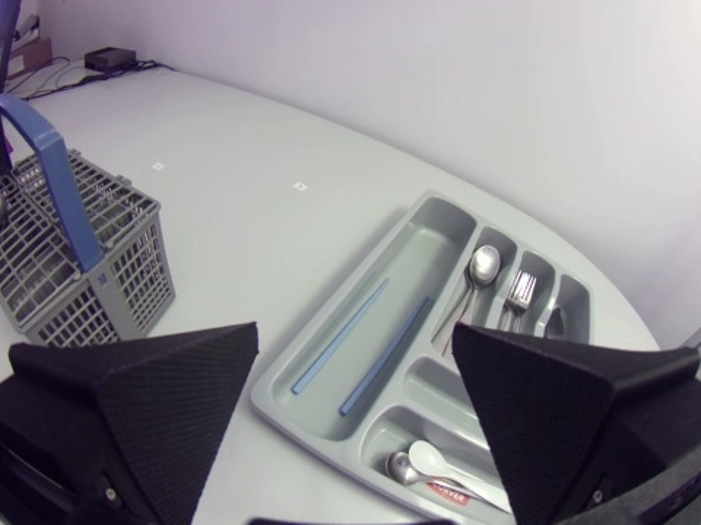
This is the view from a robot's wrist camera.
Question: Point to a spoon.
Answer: (478,270)

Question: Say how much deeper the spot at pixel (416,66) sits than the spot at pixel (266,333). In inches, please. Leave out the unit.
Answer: 9.4

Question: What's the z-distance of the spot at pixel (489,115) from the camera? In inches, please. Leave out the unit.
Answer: 21.3

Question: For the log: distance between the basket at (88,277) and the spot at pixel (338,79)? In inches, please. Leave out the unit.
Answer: 24.8

